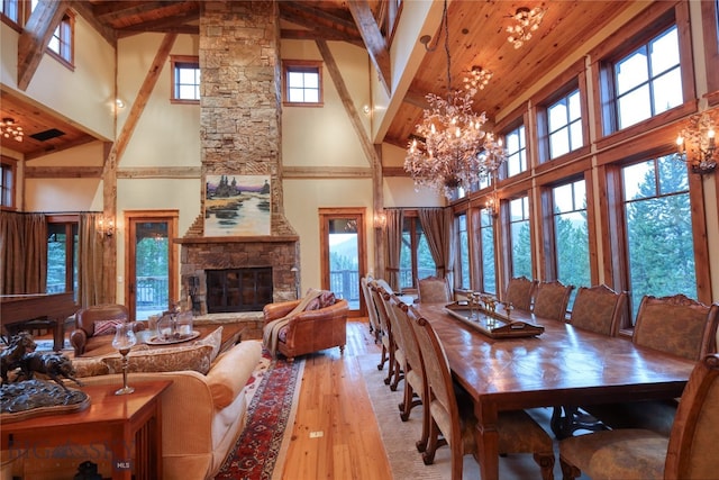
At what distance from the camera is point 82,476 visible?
159 centimetres

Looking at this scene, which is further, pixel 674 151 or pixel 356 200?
pixel 356 200

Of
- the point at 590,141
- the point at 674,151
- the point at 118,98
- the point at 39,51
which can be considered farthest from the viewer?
the point at 118,98

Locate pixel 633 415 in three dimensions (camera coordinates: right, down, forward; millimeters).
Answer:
(1531, 981, 1816)

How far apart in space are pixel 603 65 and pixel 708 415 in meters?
3.89

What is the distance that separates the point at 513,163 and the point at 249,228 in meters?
4.76

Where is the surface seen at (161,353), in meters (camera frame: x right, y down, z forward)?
(-1.19, 0.68, 1.95)

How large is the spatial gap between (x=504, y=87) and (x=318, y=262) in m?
4.69

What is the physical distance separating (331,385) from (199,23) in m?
7.40

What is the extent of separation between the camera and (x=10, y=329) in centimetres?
435

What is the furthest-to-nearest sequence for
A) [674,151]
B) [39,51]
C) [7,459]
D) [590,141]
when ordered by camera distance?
[39,51], [590,141], [674,151], [7,459]

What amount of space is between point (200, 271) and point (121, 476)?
15.7ft

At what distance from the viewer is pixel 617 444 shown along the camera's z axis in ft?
4.76

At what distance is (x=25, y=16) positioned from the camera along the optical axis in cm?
482

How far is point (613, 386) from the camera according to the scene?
4.87ft

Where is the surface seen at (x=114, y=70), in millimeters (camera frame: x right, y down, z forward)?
(-5084, -3513, 6723)

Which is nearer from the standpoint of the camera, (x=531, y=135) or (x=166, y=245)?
(x=531, y=135)

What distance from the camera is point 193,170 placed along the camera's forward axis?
22.2ft

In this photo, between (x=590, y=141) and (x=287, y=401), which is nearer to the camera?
(x=287, y=401)

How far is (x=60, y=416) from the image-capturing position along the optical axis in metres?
1.40

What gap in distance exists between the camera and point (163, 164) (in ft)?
22.2

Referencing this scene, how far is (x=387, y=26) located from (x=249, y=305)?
17.8ft

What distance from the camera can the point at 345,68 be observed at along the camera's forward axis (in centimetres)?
723
